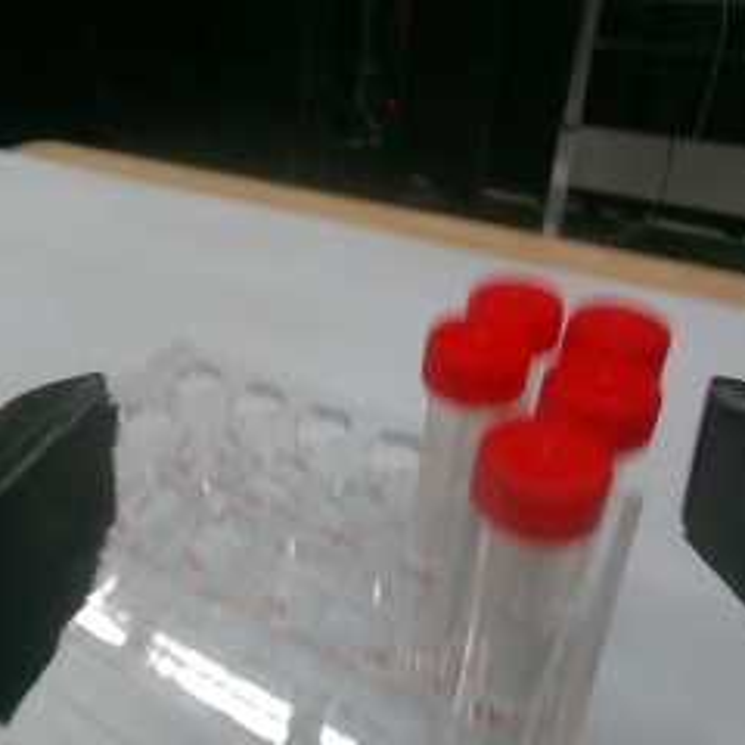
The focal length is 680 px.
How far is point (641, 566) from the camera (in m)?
0.244
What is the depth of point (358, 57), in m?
1.999
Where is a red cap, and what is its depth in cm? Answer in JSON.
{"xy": [538, 488], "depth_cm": 10.2}
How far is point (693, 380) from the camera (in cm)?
34.2
